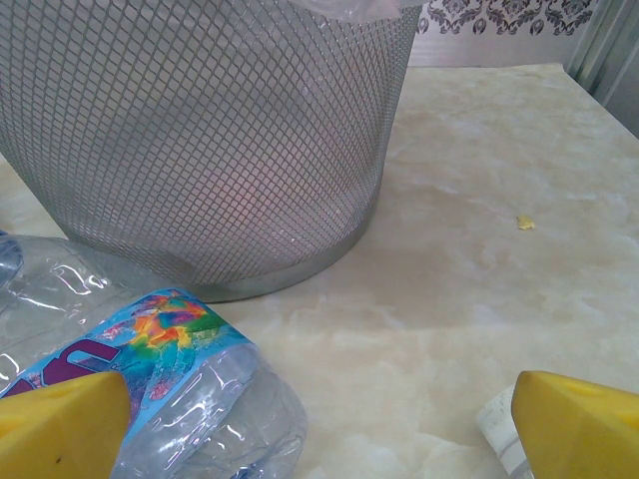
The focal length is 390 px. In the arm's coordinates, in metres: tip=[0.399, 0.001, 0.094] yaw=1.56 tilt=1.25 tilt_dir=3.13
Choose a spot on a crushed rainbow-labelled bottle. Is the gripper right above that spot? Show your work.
Crushed rainbow-labelled bottle: pixel (180, 369)
Spot straight below the gripper: below the image
Offset right in the image ≈ -0.048 m
Offset up in the image ≈ 0.022 m
Image right, in the arm's axes = (cos(yaw), sin(yaw)) = (cos(1.56), sin(1.56)) = (0.011, 1.000)
Image up, in the arm's axes = (-sin(yaw), cos(yaw)) = (-1.000, 0.011)
Move = offset right × image right + offset up × image up = -0.048 × (0.011, 1.000) + 0.022 × (-1.000, 0.011) = (-0.023, -0.048) m
Target = tip + move = (0.399, 0.001) + (-0.023, -0.048) = (0.376, -0.047) m
Length of the move = √((-0.023)² + (-0.048)²) = 0.053 m
Lined up (within 0.02 m)? 0.053 ≥ 0.02, so no
